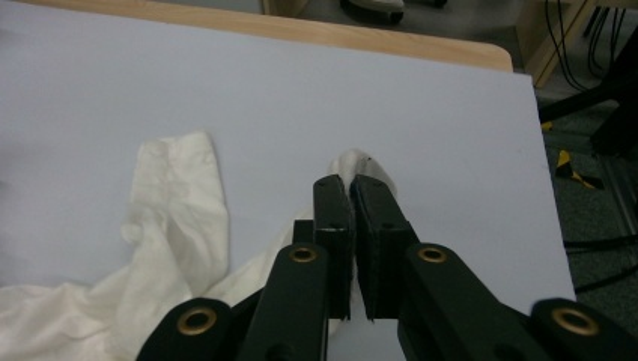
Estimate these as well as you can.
Q: Estimate the distance between the camera and the surface at (92, 339). (Unit: cm) Digits only.
A: 16.1
Q: Estimate the distance between the camera and the surface at (513, 160). (Unit: cm) Digits only.
A: 23.9
Q: Estimate the distance between the camera and the surface at (385, 87). (Unit: cm) Digits only.
A: 29.7
Q: Estimate the distance between the camera and the surface at (372, 91). (Unit: cm) Digits only.
A: 29.5
Q: Estimate the distance between the camera and the surface at (605, 27). (Unit: cm) Digits only.
A: 122.6
Q: Estimate the distance between the camera and the surface at (240, 193). (Unit: cm) Digits only.
A: 22.2
Q: What's the 3D distance the surface at (385, 87) to the surface at (372, 91) in cm? Digits only.
A: 1.3
Q: What's the distance to the surface at (250, 92) from the camera position in cm? Digits only.
A: 29.6
